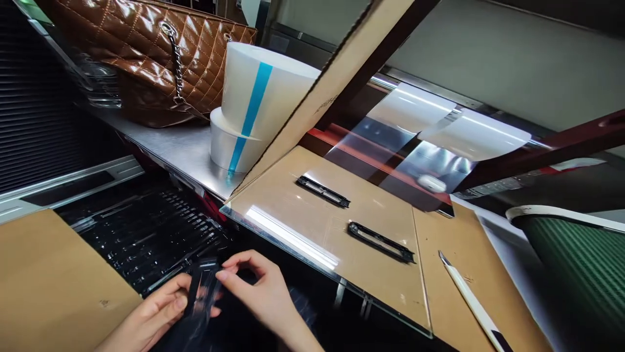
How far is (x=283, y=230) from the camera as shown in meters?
1.002

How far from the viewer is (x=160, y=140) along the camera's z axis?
314 millimetres

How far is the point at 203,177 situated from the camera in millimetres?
293

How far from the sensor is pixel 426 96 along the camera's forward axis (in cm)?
28.2

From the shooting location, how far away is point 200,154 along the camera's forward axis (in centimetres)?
32.1

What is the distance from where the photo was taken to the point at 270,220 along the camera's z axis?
101.7cm

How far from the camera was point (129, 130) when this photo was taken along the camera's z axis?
308mm

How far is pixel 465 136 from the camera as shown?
29.4 centimetres

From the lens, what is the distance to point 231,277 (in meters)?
0.182
